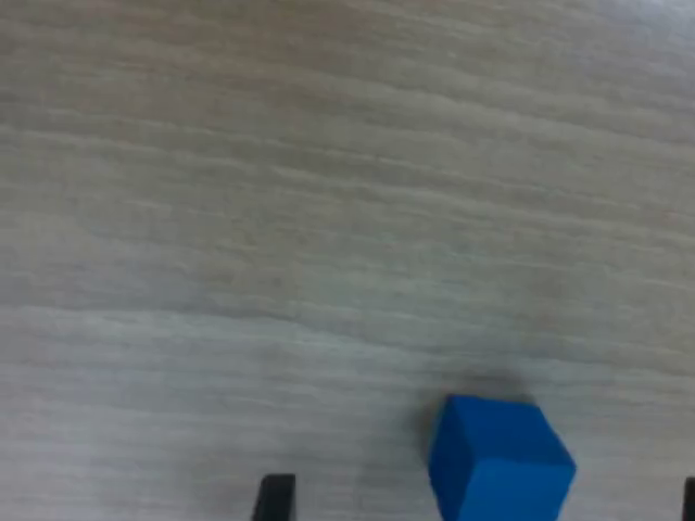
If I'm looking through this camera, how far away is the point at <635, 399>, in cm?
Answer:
about 18.2 cm
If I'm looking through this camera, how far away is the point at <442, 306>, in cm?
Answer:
about 16.5 cm
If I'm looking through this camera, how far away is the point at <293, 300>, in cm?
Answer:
about 16.0 cm
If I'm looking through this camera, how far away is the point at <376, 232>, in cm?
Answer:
about 15.5 cm
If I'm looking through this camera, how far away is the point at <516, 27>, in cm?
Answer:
about 14.1 cm
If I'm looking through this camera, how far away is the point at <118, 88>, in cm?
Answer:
about 13.7 cm
